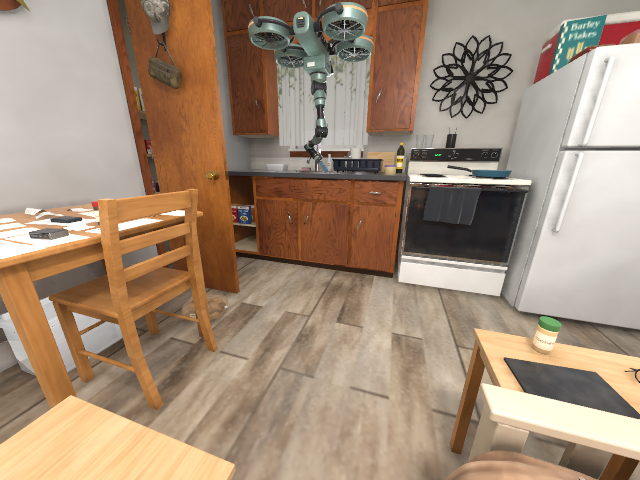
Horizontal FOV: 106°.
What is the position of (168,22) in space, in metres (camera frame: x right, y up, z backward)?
(-0.886, 1.272, -1.411)

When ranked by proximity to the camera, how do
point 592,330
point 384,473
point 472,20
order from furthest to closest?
point 472,20
point 592,330
point 384,473

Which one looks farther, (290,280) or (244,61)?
(244,61)

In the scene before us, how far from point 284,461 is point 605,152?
211.5 centimetres

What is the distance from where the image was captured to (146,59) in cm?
153.6

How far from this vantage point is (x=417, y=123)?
2339 mm

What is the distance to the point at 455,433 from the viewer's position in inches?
33.21

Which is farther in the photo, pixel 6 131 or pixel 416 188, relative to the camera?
pixel 416 188

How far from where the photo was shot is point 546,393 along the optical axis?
53.0 centimetres

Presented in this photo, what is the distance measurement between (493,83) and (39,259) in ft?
10.01

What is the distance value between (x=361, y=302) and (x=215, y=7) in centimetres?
292.7

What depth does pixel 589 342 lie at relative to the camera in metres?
1.42

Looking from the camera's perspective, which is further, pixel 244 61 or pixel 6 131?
pixel 244 61

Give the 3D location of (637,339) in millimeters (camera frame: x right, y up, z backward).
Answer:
(1907, -598, -1449)

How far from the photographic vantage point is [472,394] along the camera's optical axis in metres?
0.78

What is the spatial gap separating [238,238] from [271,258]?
1.978 ft

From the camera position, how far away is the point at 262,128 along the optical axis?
2.46 metres

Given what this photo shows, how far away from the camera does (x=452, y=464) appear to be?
83.2 centimetres

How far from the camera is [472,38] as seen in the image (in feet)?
6.71

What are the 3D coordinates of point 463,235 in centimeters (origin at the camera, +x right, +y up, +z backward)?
(107.4, 3.4, -180.7)

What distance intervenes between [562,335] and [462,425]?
1.19 metres

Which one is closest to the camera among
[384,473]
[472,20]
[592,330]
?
[384,473]

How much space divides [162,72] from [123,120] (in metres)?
0.43
